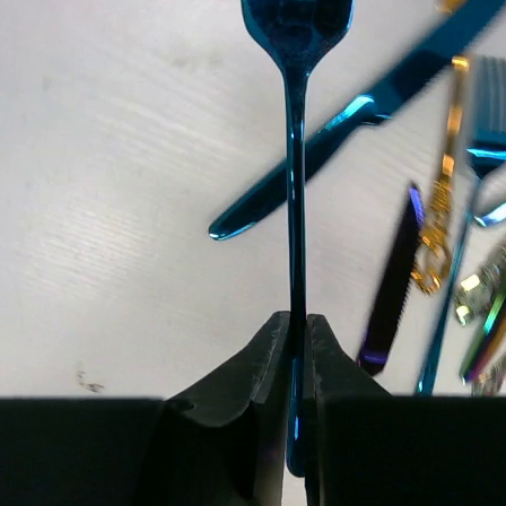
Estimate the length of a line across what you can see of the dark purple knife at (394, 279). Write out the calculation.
Physical span ≈ 1.7 cm
Edge pixels: (382, 276), (409, 284)
Apparent span = √((409 - 382)² + (284 - 276)²) = 28 px
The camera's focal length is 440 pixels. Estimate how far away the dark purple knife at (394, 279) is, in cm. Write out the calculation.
Distance = focal length · physical span / apparent span = 440 · 1.7 / 28 = 26.7 cm
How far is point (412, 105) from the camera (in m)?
0.220
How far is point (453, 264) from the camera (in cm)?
25.6
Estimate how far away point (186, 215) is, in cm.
22.6
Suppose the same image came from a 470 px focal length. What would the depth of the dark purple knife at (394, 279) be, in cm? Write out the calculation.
Distance = focal length · physical span / apparent span = 470 · 1.7 / 28 = 28.5 cm
